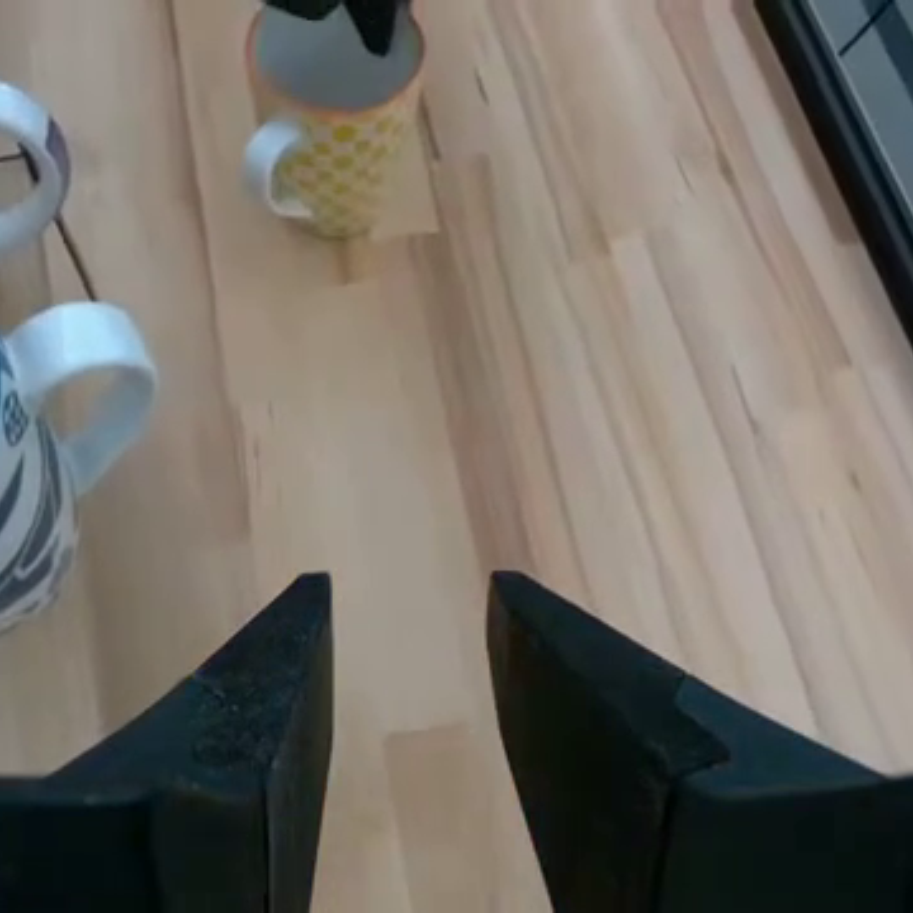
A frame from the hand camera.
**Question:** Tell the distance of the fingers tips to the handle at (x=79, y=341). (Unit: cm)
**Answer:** 10.9

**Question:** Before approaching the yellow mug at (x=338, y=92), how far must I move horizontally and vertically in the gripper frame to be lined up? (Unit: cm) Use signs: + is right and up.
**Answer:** [-1.3, 8.2]

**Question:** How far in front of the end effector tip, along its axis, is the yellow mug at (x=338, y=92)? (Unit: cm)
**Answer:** 32.3

